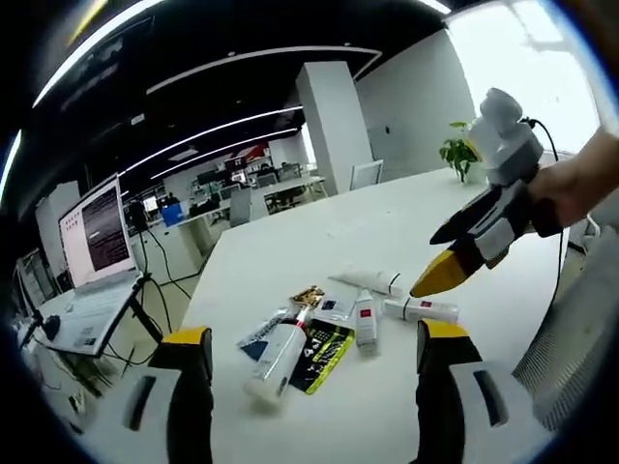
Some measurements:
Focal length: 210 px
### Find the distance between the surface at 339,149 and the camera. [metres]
It's 2.857 metres away.

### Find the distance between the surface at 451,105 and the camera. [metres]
It's 1.841 metres away.

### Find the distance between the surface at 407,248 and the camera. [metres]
It's 0.460 metres away.

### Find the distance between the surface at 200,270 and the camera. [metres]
It's 2.473 metres away.

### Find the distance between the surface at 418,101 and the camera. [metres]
It's 2.308 metres away.

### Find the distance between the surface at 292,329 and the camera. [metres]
It's 0.261 metres away.

